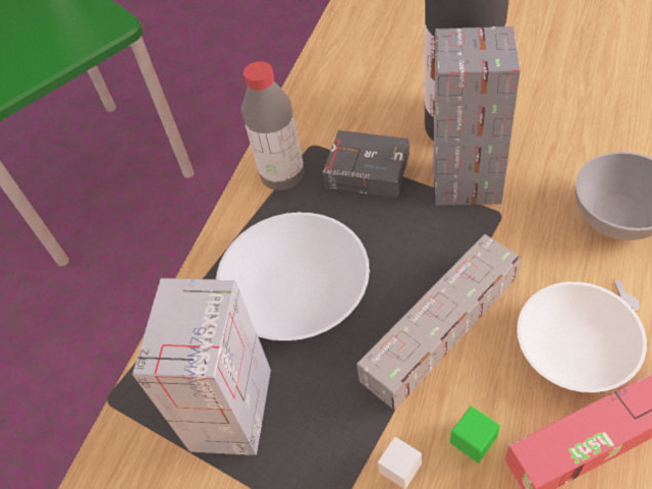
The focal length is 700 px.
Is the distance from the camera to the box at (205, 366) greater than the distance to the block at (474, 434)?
No
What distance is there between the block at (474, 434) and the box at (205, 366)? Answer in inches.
9.6 inches
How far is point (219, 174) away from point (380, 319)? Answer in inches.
47.5 inches
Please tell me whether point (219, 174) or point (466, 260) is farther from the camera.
Point (219, 174)
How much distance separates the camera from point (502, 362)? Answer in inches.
26.7 inches
